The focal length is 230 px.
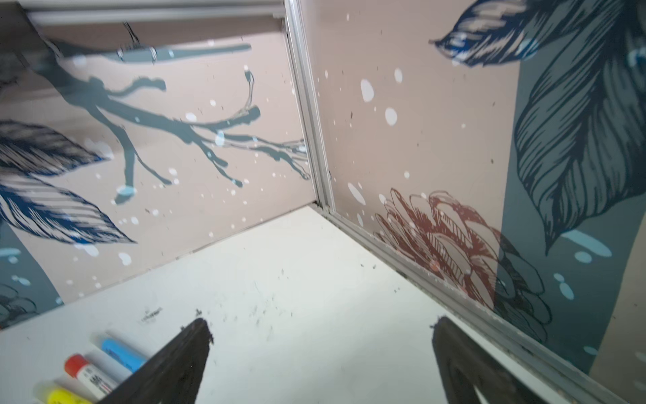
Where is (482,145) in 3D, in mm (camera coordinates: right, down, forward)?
(165, -51, 233)

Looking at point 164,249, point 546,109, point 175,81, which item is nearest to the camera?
point 546,109

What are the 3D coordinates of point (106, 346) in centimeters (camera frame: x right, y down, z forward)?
(-27.4, 17.6, 28.7)

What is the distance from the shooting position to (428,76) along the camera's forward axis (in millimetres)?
258

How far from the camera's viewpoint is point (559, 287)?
217mm

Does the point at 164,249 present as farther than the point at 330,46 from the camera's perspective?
Yes

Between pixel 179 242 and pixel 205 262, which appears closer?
pixel 205 262

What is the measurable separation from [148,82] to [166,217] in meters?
0.249

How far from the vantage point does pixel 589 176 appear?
0.174 m

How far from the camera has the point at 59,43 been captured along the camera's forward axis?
36.1cm

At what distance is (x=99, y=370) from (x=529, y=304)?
493 millimetres

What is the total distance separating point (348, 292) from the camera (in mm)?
312

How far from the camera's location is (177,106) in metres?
0.451

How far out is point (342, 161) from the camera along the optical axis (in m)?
0.501

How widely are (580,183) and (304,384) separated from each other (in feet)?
0.949

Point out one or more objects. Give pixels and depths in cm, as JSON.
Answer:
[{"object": "blue pen", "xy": [122, 352], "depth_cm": 27.3}, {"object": "red pen cap", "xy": [75, 364], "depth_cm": 27.0}]

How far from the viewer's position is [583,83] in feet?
0.525

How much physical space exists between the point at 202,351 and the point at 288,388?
0.176 meters
